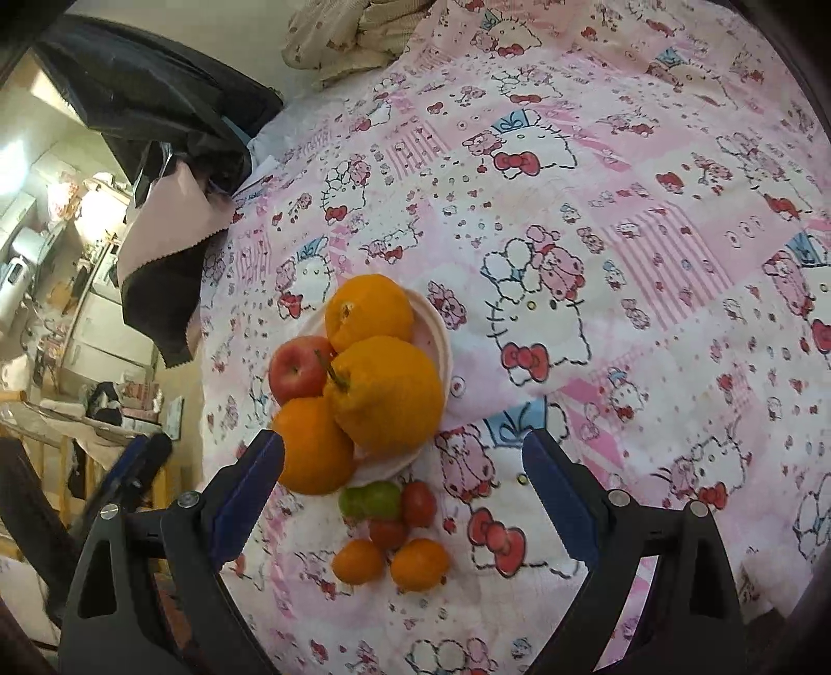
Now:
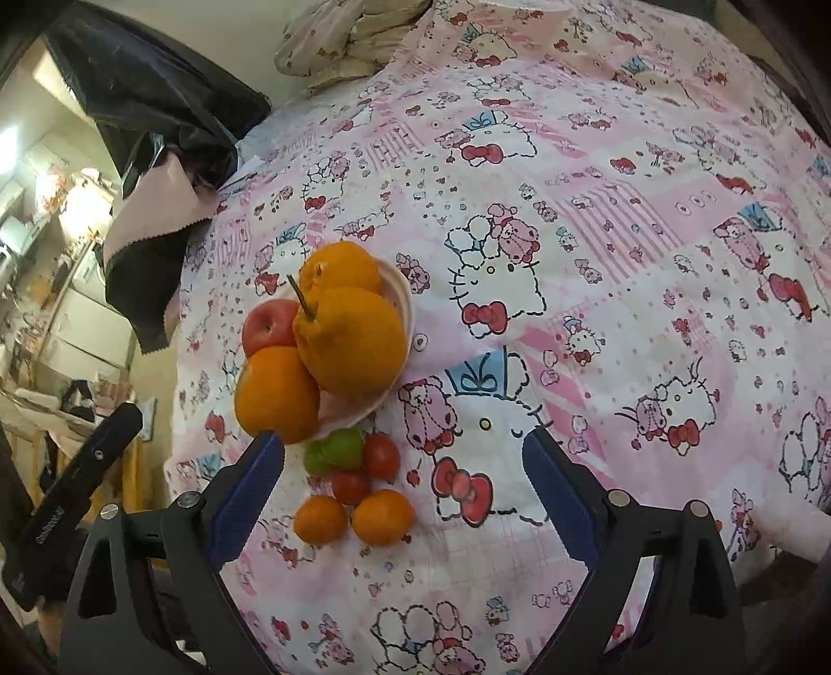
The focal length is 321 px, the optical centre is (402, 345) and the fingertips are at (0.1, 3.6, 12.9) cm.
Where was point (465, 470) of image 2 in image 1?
[500, 523]
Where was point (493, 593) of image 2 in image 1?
[520, 634]
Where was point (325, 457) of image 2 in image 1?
[362, 505]
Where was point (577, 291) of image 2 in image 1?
[623, 338]
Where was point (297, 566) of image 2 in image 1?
[336, 598]
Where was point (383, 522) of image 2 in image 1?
[419, 566]
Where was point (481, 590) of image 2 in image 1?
[509, 631]
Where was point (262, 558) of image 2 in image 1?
[300, 587]
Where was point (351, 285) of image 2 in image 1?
[382, 334]
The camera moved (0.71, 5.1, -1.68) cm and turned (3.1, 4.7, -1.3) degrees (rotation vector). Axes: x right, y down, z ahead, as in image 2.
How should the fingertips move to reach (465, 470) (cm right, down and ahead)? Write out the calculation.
In image 1: (500, 523)
Lens distortion: too large to triangulate
Depth by eye: about 21.2 cm
Right of the camera: about 4.5 cm
Down from the camera: about 8.9 cm
From the fingertips = (right, down, depth) - fingertips = (4.5, 8.9, 21.2) - (0.1, 3.6, 12.9) = (4.4, 5.3, 8.3) cm
If I closed now, would that point be between the fingertips? no
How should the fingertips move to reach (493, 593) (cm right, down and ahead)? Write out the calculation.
In image 1: (520, 634)
Lens distortion: too large to triangulate
Depth by eye: about 15.5 cm
Right of the camera: about 5.9 cm
Down from the camera: about 16.1 cm
From the fingertips = (right, down, depth) - fingertips = (5.9, 16.1, 15.5) - (0.1, 3.6, 12.9) = (5.8, 12.5, 2.6) cm
If I closed now, would that point be between the fingertips? no
